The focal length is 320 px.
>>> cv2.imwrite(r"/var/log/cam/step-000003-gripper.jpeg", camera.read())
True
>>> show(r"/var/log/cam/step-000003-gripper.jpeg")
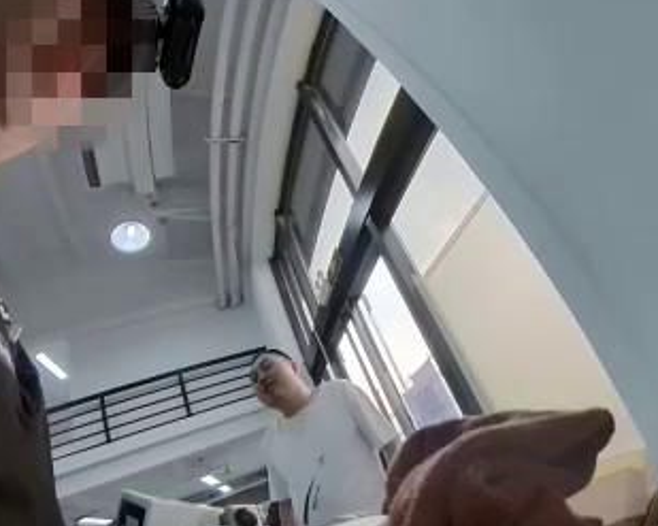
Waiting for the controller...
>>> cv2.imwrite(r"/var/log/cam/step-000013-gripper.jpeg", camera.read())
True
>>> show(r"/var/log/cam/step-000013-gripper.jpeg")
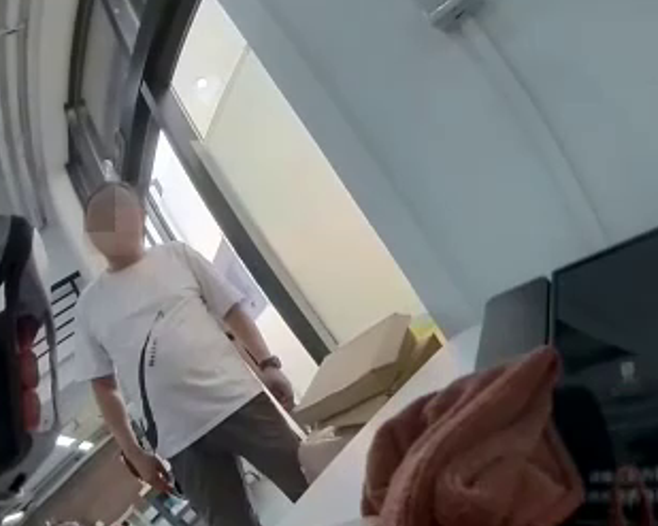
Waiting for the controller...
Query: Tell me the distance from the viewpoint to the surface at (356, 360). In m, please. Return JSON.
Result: {"estimate_m": 0.61}
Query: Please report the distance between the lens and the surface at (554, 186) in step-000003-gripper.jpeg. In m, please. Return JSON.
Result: {"estimate_m": 0.71}
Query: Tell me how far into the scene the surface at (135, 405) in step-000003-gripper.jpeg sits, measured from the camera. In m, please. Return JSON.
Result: {"estimate_m": 3.82}
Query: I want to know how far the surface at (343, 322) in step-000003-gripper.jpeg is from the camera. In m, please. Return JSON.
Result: {"estimate_m": 2.73}
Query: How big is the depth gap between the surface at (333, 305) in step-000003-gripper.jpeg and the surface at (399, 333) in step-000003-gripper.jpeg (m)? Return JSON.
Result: {"estimate_m": 0.73}
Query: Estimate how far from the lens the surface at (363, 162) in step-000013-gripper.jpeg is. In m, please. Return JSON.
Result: {"estimate_m": 0.64}
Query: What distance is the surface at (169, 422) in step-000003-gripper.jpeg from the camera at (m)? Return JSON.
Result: {"estimate_m": 3.78}
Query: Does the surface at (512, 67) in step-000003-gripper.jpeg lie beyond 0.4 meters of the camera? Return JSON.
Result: {"estimate": true}
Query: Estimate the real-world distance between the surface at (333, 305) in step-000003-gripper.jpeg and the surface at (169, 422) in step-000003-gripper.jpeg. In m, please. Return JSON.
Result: {"estimate_m": 2.84}
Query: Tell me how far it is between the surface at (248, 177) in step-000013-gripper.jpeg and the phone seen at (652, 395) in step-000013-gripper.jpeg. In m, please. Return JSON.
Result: {"estimate_m": 1.54}
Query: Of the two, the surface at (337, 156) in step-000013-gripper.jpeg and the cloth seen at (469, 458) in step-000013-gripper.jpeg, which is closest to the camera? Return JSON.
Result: {"estimate": "cloth seen at (469, 458) in step-000013-gripper.jpeg"}
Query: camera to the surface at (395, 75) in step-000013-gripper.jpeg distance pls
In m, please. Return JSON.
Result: {"estimate_m": 0.56}
